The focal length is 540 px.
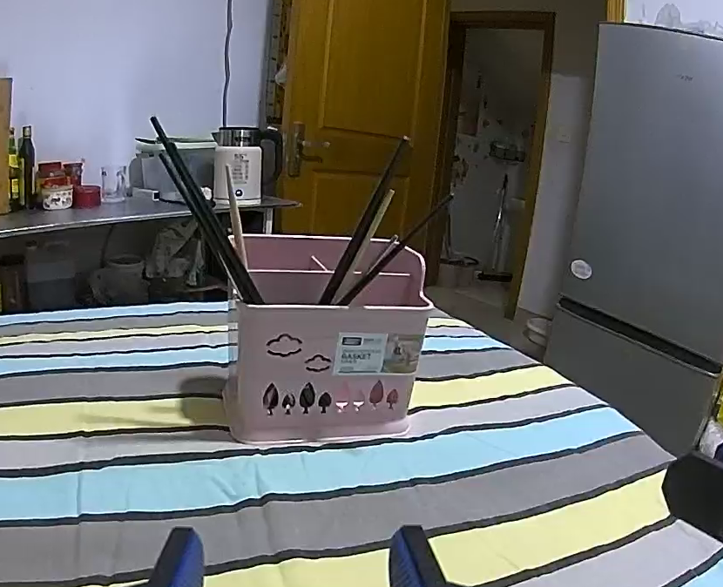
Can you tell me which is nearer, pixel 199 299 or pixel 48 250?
pixel 48 250

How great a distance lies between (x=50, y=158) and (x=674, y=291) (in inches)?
72.00

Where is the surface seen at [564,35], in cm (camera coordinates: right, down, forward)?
(126.0, -162.3, 285.2)

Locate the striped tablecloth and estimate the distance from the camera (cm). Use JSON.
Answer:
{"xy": [23, 467], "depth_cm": 30.2}

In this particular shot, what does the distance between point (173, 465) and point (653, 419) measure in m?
1.252

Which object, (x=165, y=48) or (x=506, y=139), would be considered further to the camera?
(x=506, y=139)

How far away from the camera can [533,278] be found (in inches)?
130.22

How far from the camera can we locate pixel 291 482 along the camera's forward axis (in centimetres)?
33.9

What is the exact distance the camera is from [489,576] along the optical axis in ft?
0.913

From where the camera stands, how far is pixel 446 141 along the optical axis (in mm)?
3683

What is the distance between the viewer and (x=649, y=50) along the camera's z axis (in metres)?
1.102

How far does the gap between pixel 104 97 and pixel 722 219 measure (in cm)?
182.2

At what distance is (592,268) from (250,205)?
974mm

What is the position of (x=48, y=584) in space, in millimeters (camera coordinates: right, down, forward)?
(-163, 147, 215)

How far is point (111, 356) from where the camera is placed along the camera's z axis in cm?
48.9

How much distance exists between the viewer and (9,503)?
26.5cm

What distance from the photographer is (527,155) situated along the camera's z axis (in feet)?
13.985

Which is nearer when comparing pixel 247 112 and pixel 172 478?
pixel 172 478
